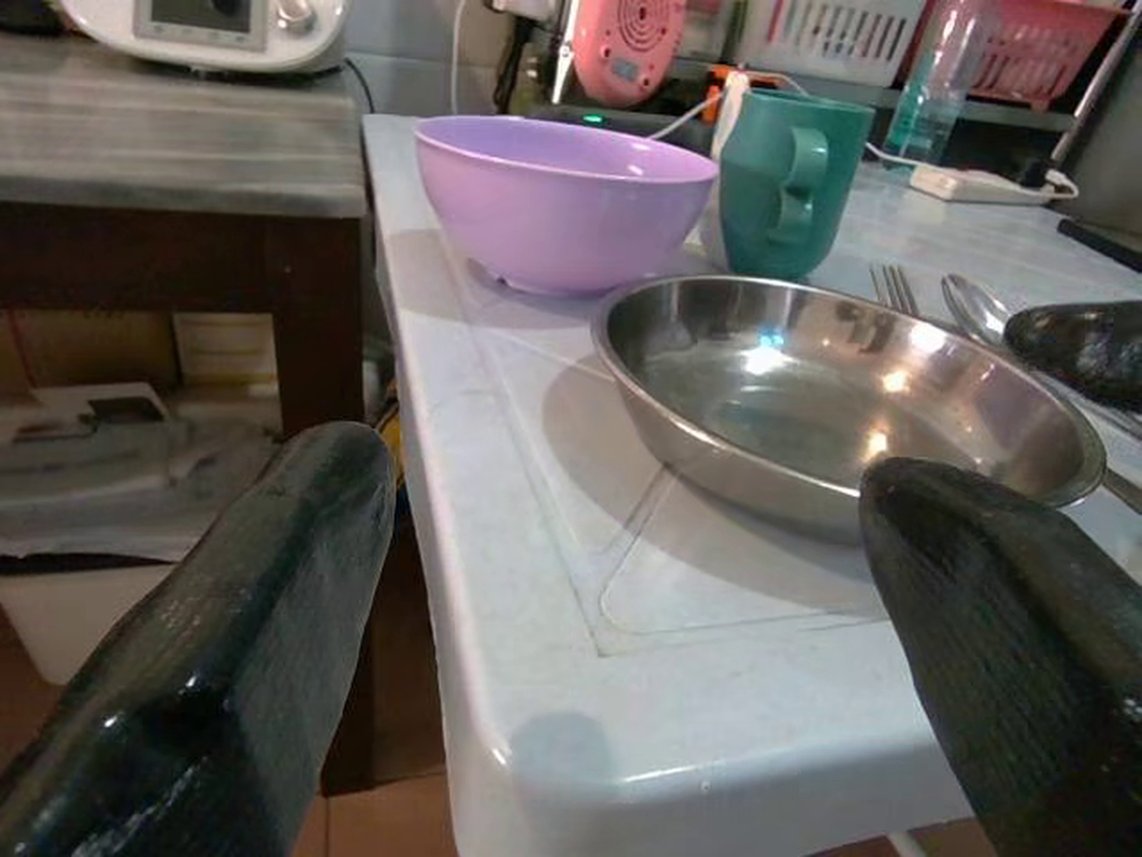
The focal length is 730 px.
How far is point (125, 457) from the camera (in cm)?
88.6
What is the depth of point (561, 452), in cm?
22.7
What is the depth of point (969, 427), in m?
0.256
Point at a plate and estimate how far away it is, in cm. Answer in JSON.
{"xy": [839, 402], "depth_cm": 27.3}
